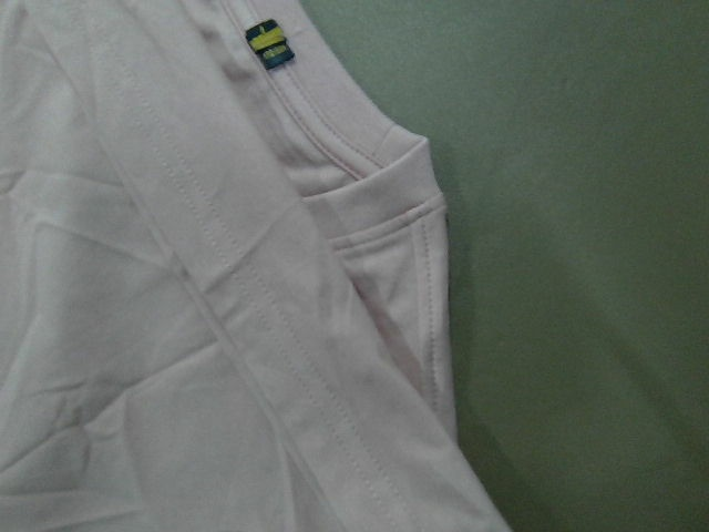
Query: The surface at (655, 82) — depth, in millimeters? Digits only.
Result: 172
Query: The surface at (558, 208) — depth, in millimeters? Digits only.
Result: 175
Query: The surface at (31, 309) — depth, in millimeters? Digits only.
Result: 188
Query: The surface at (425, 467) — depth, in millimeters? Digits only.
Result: 172
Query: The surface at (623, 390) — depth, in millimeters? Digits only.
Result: 170
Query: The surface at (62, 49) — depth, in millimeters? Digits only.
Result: 192
